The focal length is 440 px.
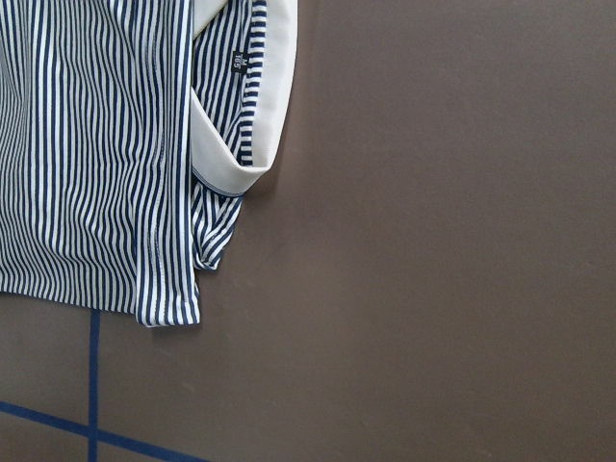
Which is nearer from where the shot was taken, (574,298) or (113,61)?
(574,298)

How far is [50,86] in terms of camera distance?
364 mm

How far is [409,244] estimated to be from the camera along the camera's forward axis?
27.6cm

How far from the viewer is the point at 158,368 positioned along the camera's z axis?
0.342m

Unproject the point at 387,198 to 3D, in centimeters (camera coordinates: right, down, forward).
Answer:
(4.9, -1.9, 28.0)

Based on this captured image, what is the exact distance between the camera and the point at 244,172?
11.37 inches

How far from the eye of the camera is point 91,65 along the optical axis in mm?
350

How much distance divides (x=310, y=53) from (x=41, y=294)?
298mm

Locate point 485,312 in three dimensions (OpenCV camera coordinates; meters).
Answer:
(0.104, 0.049, 0.262)

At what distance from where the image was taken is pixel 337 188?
291 mm

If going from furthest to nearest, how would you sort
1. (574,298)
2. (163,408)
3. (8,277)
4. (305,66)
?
1. (8,277)
2. (163,408)
3. (305,66)
4. (574,298)

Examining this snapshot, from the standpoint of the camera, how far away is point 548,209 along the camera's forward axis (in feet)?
0.819

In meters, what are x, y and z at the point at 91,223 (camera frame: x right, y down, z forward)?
(-0.172, -0.005, 0.351)

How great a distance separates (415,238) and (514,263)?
0.058 m

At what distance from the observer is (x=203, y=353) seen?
32.8 centimetres

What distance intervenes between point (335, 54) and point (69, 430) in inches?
14.38

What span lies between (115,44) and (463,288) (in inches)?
12.19

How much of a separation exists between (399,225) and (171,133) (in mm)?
172

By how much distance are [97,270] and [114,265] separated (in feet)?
0.069

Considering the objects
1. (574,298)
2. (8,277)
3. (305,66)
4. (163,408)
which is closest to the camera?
(574,298)

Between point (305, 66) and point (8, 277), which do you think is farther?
point (8, 277)

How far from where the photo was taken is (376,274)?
0.929 feet

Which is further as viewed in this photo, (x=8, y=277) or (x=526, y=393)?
(x=8, y=277)
